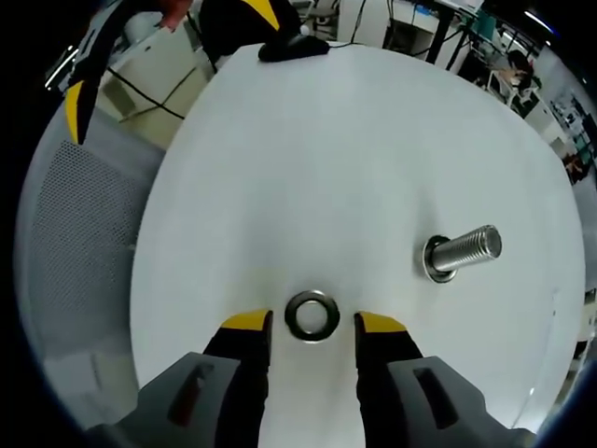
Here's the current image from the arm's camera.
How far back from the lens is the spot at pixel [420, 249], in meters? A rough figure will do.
~0.13 m
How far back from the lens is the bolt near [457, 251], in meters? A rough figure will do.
~0.09 m
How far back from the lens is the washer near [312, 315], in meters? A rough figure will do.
~0.12 m
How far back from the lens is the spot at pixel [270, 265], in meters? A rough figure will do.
~0.13 m
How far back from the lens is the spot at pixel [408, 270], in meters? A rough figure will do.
~0.13 m
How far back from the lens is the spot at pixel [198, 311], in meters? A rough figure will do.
~0.12 m
